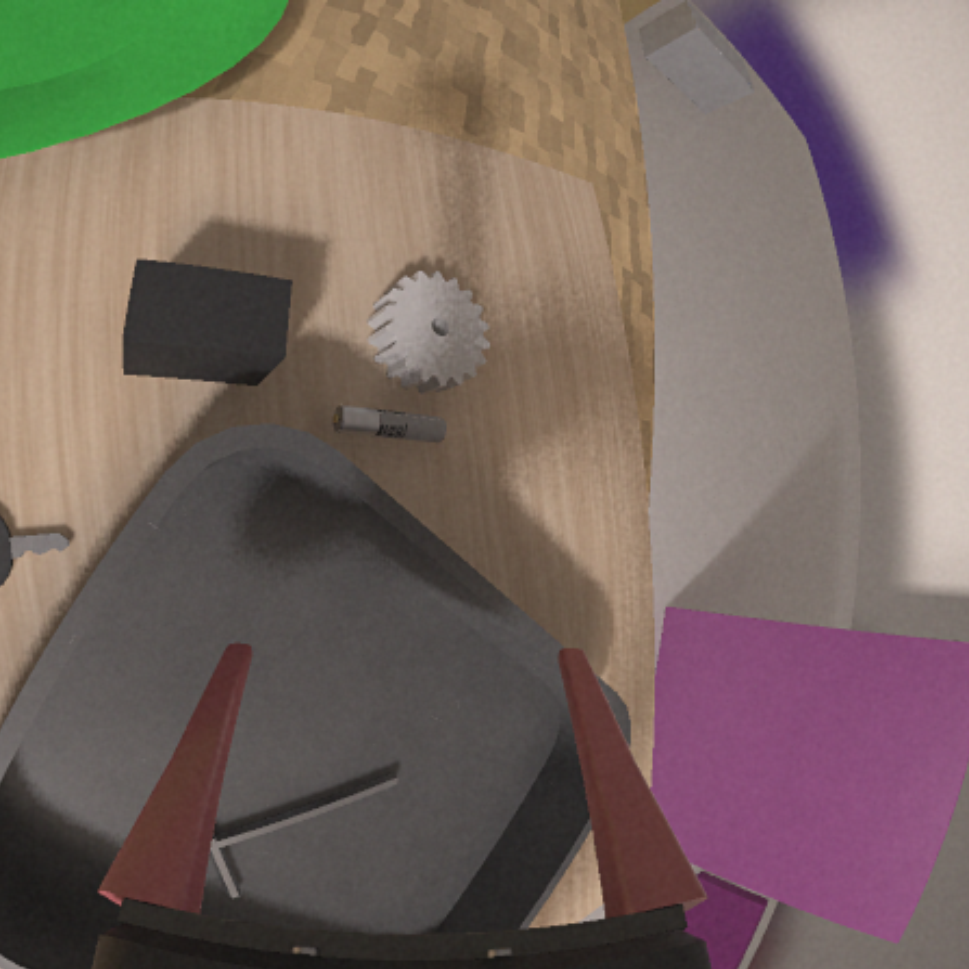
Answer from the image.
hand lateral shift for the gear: 0.4 centimeters to the right
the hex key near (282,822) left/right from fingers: 4.8 centimeters to the left
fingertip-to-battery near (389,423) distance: 9.0 centimeters
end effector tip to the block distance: 10.9 centimeters
